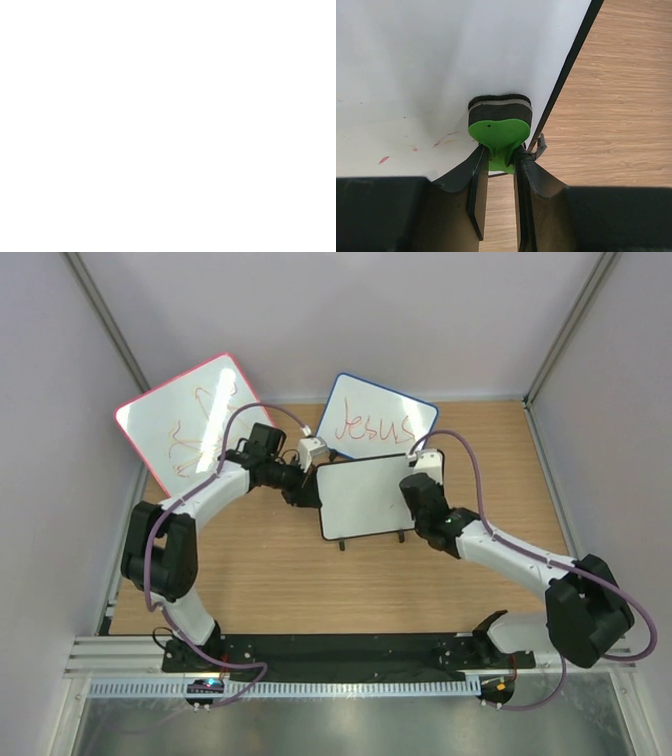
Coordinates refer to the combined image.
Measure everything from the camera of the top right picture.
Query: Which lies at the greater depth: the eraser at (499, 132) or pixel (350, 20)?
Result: Looks like the eraser at (499, 132).
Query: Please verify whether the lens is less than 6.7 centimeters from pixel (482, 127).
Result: no
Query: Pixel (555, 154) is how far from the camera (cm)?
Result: Maybe 27.2 centimeters.
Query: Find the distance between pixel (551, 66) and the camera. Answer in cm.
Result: It's about 11.5 centimeters away.
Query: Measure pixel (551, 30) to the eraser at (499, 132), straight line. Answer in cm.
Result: Estimated: 6.1 centimeters.
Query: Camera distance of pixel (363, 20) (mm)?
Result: Somewhere near 84 millimeters.
